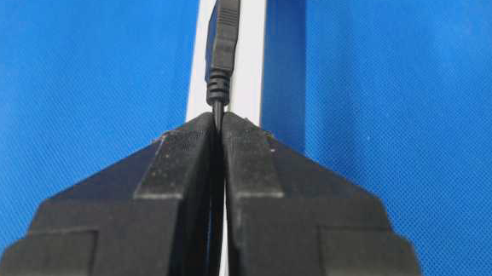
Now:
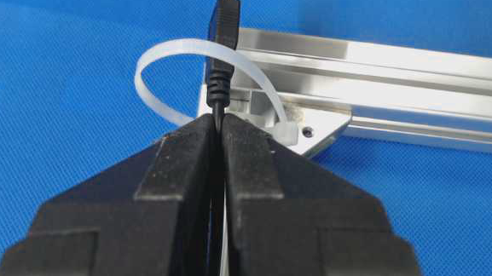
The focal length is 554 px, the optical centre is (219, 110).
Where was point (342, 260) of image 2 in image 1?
on the gripper
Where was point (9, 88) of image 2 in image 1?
out of view
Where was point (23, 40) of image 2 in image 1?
out of view
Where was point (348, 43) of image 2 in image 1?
out of view
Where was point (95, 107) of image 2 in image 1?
out of view
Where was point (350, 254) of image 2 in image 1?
on the gripper
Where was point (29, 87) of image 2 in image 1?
out of view
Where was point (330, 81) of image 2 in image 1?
out of view
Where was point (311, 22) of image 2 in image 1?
out of view
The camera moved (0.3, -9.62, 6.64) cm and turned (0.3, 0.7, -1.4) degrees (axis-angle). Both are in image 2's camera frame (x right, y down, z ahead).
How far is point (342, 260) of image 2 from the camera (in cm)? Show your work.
In image 1: it moves with the camera, so can't triangulate
Estimated depth ≈ 7.2 cm
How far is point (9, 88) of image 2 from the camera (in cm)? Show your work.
In image 1: out of view, so can't triangulate
Estimated depth ≈ 23.1 cm
